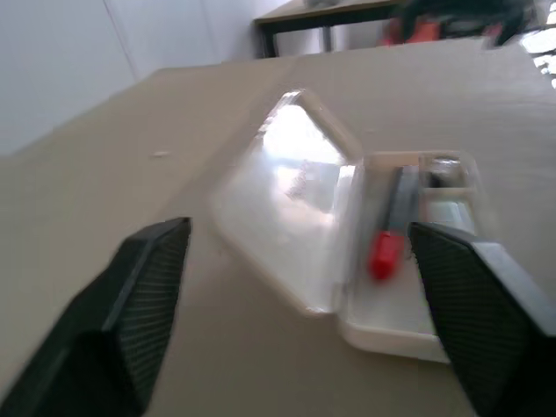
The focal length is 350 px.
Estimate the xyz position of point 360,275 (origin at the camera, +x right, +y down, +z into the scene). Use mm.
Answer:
(53, 43, 221)

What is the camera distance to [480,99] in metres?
0.419

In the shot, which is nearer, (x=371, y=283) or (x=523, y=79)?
(x=371, y=283)

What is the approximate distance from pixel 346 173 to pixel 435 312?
220 mm

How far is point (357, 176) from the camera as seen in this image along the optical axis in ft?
1.017

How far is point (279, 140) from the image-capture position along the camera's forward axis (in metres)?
0.238

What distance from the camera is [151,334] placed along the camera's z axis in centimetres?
7.0

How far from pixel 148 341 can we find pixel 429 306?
0.224 ft

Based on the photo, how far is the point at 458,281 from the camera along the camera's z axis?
0.077 metres

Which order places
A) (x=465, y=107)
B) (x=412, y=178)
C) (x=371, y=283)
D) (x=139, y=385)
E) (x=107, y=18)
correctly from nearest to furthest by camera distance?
(x=139, y=385)
(x=371, y=283)
(x=412, y=178)
(x=465, y=107)
(x=107, y=18)

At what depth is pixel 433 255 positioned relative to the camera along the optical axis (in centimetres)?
8.9

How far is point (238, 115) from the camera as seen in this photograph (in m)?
0.504

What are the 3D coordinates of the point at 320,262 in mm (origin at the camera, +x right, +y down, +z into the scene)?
(27, 34, 221)

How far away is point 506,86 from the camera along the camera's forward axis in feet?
1.433

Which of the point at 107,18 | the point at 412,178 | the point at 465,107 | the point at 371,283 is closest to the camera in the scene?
the point at 371,283

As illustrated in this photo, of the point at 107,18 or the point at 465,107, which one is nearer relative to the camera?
the point at 465,107

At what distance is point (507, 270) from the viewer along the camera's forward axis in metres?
0.067

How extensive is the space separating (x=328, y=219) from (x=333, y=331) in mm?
84

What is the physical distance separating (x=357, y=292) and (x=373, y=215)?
7.6 centimetres

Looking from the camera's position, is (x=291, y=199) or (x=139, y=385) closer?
(x=139, y=385)

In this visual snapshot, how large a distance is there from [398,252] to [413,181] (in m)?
0.085

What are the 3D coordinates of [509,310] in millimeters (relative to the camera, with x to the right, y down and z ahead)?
(42, 19, 62)
